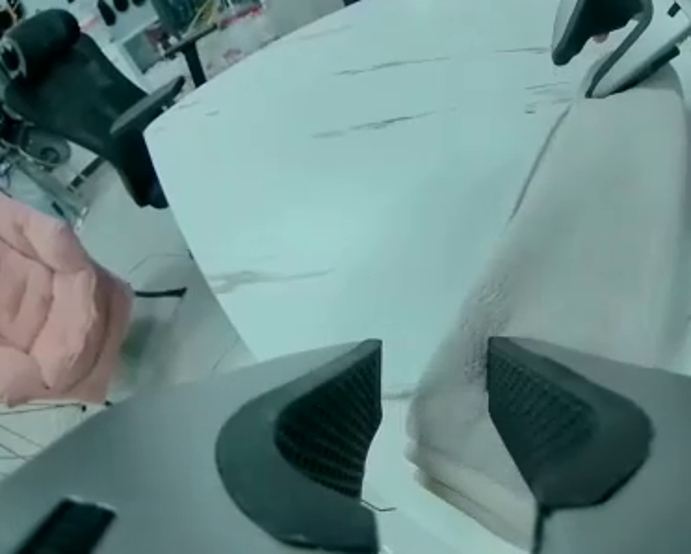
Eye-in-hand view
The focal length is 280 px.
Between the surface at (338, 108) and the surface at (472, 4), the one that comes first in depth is the surface at (338, 108).
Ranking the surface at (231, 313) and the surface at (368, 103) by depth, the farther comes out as the surface at (368, 103).
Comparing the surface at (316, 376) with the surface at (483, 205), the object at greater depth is the surface at (483, 205).
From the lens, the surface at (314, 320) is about 17.3cm away.
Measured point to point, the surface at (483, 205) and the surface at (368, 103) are 17.0cm apart.
